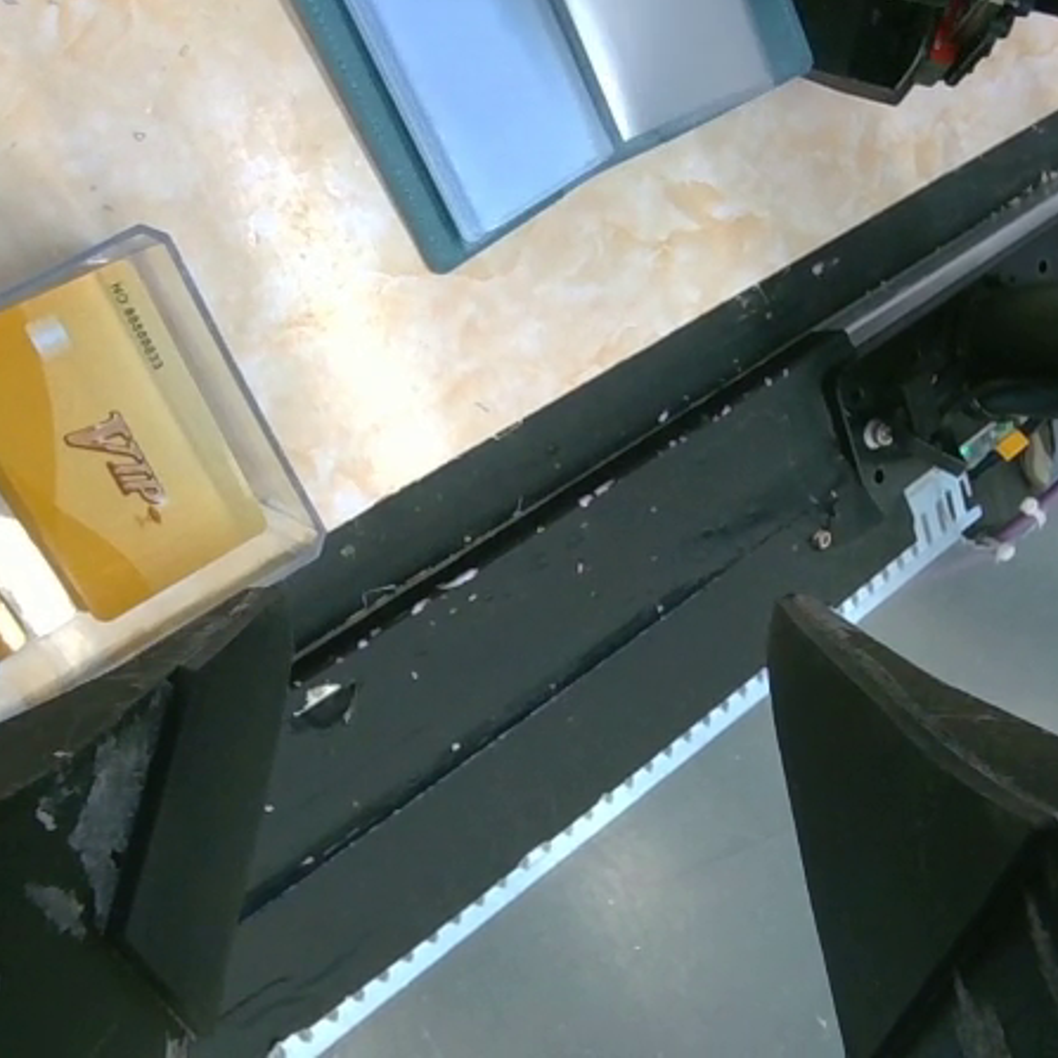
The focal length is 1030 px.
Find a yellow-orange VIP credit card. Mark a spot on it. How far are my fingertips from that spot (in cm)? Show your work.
Where the fingertips would meet: pixel (520, 623), depth ~ 14.9 cm
Yellow-orange VIP credit card: pixel (62, 384), depth ~ 26.8 cm
Ahead = object depth - fingertip depth = 26.8 - 14.9 = 11.9 cm
Right of the fingertips ~ -12.1 cm
Down from the fingertips ~ -4.7 cm
Total distance = sqrt(ahead**2 + right**2 + down**2) = sqrt(11.9**2 + (-12.1)**2 + (-4.7)**2) = 17.6 cm
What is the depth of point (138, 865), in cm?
9.4
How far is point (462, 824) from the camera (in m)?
0.380
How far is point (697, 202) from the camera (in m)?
0.399
